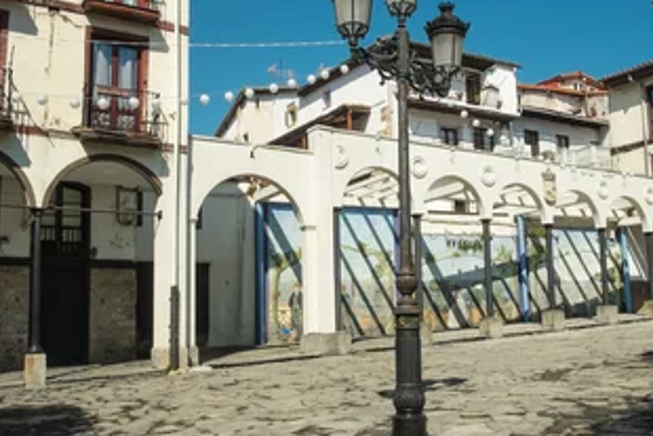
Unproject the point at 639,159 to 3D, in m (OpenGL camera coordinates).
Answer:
(15.08, 2.82, -30.49)

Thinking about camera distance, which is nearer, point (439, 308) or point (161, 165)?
point (161, 165)

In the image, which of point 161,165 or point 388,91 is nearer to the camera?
point 161,165

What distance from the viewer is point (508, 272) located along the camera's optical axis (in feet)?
79.3

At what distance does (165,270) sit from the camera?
47.2 feet

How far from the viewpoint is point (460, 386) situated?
887cm

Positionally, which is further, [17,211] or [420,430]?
[17,211]

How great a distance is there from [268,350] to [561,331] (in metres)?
8.66

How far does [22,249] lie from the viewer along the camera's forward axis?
1523cm

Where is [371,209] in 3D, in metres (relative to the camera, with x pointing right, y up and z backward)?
(1.51, 0.25, -21.08)

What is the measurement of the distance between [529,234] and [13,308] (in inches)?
703

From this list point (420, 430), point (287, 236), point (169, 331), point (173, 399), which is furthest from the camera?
point (287, 236)

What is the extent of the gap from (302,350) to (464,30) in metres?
10.1

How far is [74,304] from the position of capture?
15880 millimetres

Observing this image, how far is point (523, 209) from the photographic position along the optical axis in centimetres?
2445

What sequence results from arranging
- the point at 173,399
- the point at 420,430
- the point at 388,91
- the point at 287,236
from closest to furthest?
the point at 420,430 → the point at 173,399 → the point at 287,236 → the point at 388,91

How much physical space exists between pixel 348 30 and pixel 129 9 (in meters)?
9.67

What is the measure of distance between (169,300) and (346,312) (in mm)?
7326

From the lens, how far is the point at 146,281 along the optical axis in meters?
16.8

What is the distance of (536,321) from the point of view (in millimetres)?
23874

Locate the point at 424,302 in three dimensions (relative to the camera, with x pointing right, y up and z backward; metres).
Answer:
(3.30, -2.84, -21.38)

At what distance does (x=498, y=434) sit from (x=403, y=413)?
3.00 feet

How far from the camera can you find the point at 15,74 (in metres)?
13.8
